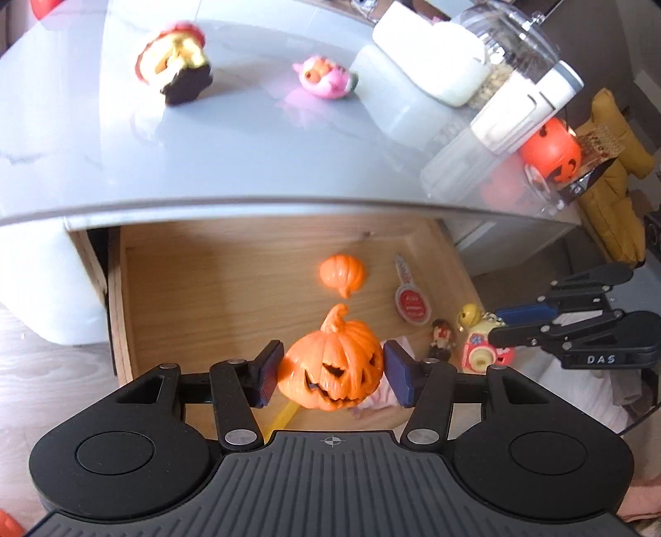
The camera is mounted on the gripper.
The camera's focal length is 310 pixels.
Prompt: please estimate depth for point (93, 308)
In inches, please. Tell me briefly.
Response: Point (93, 308) appears at a camera distance of 8.0 in.

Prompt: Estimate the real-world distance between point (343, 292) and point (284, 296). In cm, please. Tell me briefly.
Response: The vector from point (343, 292) to point (284, 296) has a length of 7.4 cm.

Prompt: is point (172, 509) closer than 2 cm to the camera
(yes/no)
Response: no

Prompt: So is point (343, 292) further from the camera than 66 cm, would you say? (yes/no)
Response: no

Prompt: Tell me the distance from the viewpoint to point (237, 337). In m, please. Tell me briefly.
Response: Seen from the camera, point (237, 337) lies at a depth of 0.290 m.

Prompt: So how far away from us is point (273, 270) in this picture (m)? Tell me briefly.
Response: The camera is separated from point (273, 270) by 0.340 m.

